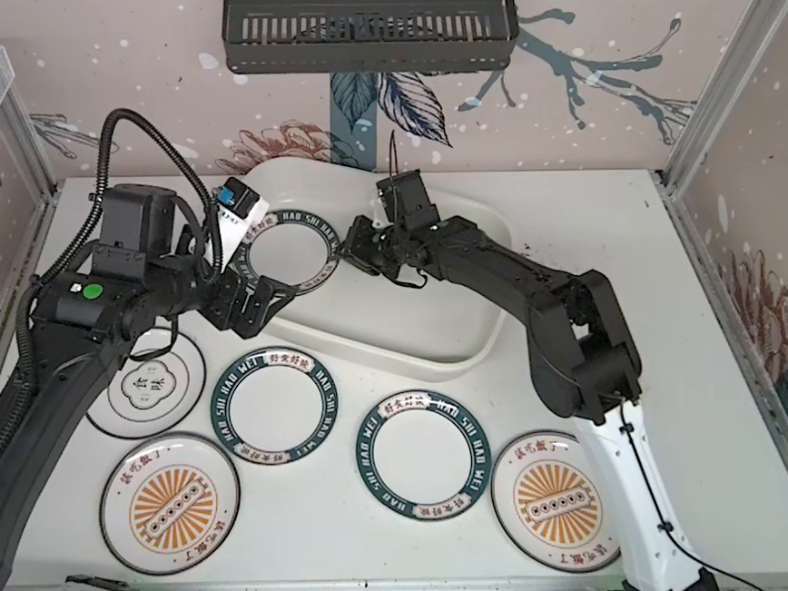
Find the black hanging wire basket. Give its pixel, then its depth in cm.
(344, 21), 108.2 cm
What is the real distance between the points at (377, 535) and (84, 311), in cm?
51.0
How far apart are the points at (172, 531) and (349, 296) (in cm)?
41.1
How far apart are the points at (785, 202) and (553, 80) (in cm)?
39.1
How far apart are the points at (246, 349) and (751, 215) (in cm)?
84.4
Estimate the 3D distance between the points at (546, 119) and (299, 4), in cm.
51.1
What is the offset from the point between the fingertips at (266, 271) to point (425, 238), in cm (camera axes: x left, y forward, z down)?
-19.6, 6.4, -3.9
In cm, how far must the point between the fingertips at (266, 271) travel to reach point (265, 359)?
25.3
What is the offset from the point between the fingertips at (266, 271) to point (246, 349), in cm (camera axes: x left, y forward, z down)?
5.1, 23.0, 13.0
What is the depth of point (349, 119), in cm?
118.2
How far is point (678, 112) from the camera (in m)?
1.171
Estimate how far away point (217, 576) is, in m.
0.808
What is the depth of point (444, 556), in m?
0.823
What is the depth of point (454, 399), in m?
0.938
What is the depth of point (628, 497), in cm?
65.1
